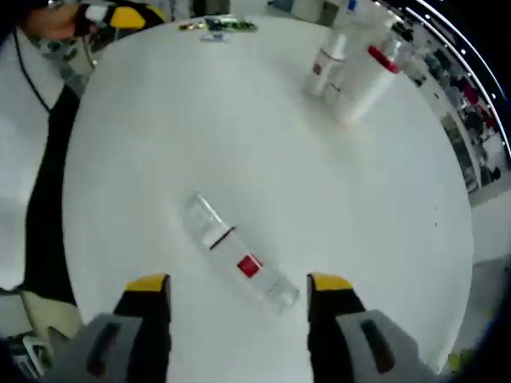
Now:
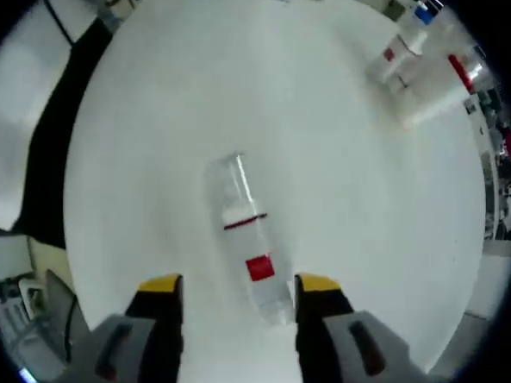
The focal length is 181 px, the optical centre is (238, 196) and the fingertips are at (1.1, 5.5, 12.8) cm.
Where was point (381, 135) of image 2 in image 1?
[324, 142]
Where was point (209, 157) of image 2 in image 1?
[180, 195]
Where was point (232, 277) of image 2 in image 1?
[225, 283]
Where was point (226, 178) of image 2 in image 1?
[195, 216]
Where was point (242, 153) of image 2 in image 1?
[206, 190]
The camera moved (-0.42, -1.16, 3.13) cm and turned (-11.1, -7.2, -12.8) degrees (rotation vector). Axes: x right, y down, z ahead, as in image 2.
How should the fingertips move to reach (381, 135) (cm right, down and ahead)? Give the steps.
Same point in image 1: (324, 142)
Lens distortion: too large to triangulate
Depth ≈ 14.0 cm
Right of the camera ≈ 15.2 cm
Down from the camera ≈ -6.5 cm
From the fingertips = (right, down, depth) - fingertips = (15.2, -6.5, 14.0) - (1.1, 5.5, 12.8) = (14.1, -12.0, 1.2) cm
Would the fingertips close on that exact spot? no
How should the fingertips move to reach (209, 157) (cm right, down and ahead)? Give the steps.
Same point in image 1: (180, 195)
Lens distortion: small
With the camera's turn undone = (180, 195) rotated by (11.1, 7.2, 12.8) degrees = (208, 150)
Parallax in y = 150 - 157 = -7 px, too small to triangulate
Depth ≈ 13.5 cm
Right of the camera = (x - centre x) × depth / focal length = (209 - 238) × 13.5 / 181 = -2.2 cm
Down from the camera = (y - centre y) × depth / focal length = (157 - 196) × 13.5 / 181 = -2.9 cm
From the fingertips = (right, down, depth) - fingertips = (-2.2, -2.9, 13.5) - (1.1, 5.5, 12.8) = (-3.3, -8.4, 0.7) cm
Would the fingertips close on that exact spot? no
